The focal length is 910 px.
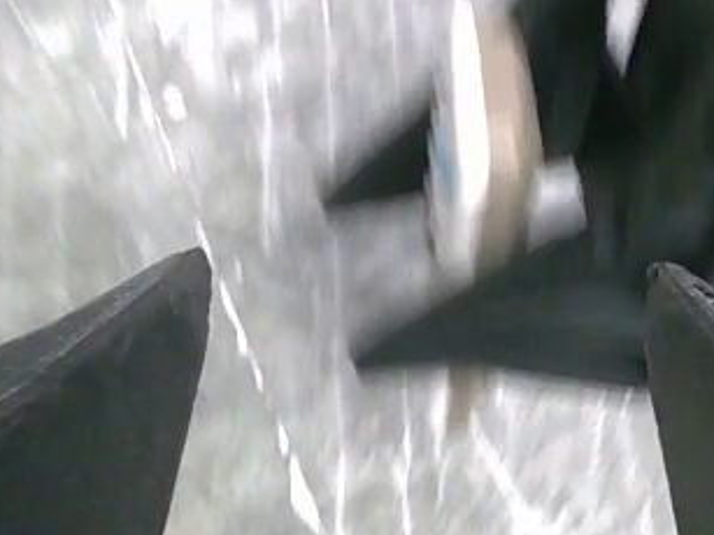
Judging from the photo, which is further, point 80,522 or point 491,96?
point 491,96

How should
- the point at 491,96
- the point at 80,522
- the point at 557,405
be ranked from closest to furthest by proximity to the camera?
the point at 80,522
the point at 491,96
the point at 557,405

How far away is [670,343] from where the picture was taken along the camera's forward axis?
0.13m

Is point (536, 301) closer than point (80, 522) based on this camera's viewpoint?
No

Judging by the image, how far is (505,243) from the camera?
20.6 cm

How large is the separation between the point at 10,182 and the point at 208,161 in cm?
6.6

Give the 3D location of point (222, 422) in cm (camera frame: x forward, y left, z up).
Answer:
(30.4, 4.2, -4.8)

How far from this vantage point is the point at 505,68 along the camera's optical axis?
197 millimetres

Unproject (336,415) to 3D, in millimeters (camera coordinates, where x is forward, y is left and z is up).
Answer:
(329, 6, -51)

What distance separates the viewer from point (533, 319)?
0.21 meters

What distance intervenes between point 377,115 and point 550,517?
179 mm

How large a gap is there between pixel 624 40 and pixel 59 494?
19.7 cm

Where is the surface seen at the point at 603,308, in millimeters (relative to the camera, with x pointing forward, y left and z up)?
(209, -58, -9)

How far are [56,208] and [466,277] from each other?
139 millimetres

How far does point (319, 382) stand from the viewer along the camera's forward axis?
328mm

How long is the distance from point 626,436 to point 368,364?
9.09 inches

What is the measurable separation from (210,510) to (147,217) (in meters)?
0.09

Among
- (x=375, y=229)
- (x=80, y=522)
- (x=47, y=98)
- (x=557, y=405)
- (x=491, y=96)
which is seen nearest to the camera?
(x=80, y=522)

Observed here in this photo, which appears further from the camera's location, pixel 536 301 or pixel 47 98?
pixel 47 98

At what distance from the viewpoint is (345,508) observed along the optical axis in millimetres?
324

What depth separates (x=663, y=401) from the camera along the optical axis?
13.5 cm

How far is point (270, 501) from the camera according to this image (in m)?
0.31

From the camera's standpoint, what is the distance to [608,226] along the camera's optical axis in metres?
0.19
